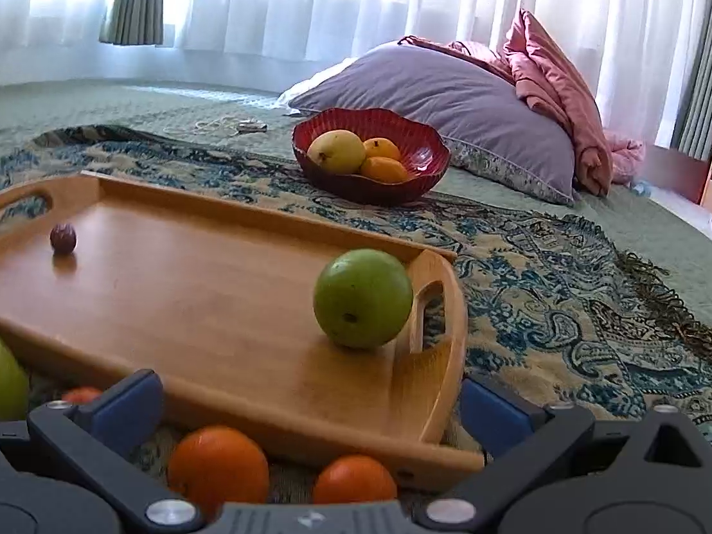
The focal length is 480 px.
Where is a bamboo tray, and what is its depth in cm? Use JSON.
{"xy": [184, 286], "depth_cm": 31.6}
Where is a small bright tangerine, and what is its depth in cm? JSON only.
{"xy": [352, 477], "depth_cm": 17.0}
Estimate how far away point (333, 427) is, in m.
0.191
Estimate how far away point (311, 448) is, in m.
0.189
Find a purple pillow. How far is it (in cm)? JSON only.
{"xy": [495, 138], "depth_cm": 88.4}
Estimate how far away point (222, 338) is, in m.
0.270
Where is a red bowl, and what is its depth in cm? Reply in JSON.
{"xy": [423, 152], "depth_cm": 65.5}
